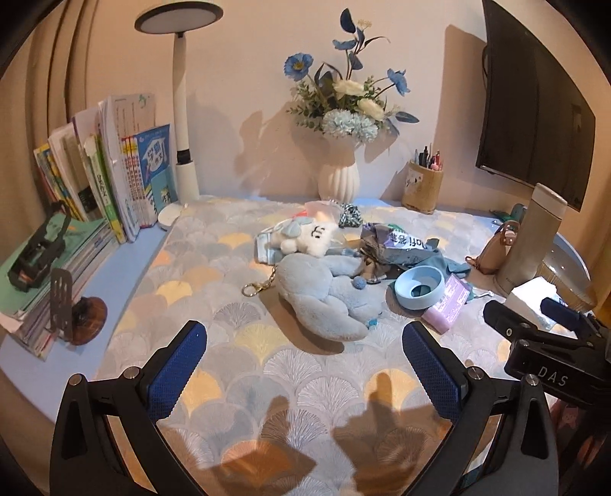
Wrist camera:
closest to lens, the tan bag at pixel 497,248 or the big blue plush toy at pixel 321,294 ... big blue plush toy
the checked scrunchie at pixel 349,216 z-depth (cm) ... 43.0
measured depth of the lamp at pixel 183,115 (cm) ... 37.7
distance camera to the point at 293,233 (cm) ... 32.1
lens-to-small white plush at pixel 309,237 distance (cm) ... 31.8
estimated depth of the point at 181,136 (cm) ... 40.3
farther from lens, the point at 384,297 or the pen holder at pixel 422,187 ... pen holder at pixel 422,187
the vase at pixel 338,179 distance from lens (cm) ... 45.4
